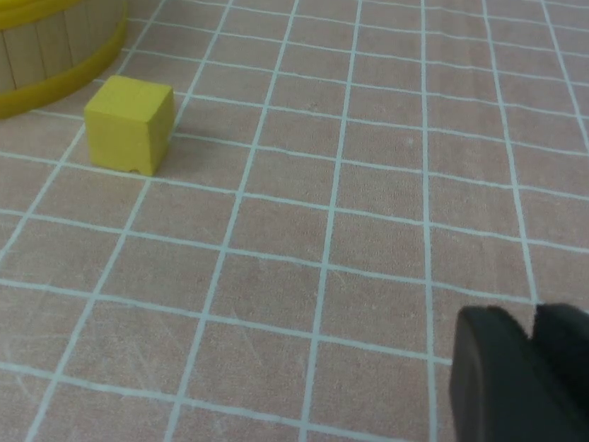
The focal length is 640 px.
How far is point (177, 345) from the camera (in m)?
0.262
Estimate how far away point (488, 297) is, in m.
0.290
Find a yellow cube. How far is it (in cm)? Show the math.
Pixel: (128, 113)
Opposite edges: (118, 170), (136, 80)
Apparent span = √((136 - 118)² + (170 - 80)²) = 92 px
Actual span ≈ 4.8 cm
Depth = focal length × actual span / apparent span = 640 × 4.8 / 92 = 33.4 cm
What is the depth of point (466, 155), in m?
0.366
